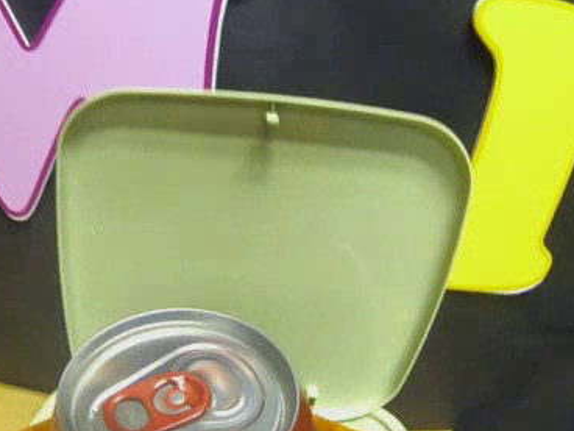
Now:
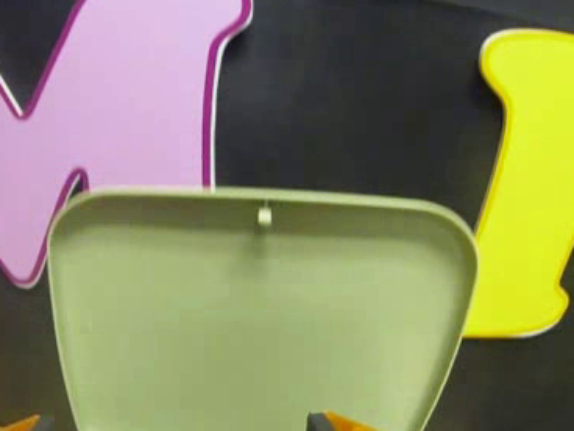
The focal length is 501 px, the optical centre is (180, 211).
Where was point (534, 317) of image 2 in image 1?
[517, 275]
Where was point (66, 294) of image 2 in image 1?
[69, 202]
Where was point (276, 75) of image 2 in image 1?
[279, 20]
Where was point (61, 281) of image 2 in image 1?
[65, 191]
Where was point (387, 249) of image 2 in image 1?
[388, 162]
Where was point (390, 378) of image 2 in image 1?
[386, 300]
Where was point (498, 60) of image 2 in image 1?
[490, 17]
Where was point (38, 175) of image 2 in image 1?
[40, 106]
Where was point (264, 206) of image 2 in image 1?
[271, 109]
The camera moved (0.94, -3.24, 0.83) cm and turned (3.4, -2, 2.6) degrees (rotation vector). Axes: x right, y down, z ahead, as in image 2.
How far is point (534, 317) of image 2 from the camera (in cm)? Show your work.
Match in image 1: (517, 275)
Lens distortion: too large to triangulate
Estimated depth ≈ 34.6 cm
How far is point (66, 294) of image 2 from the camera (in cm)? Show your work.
Match in image 1: (69, 202)
Lens distortion: too large to triangulate
Estimated depth ≈ 22.2 cm
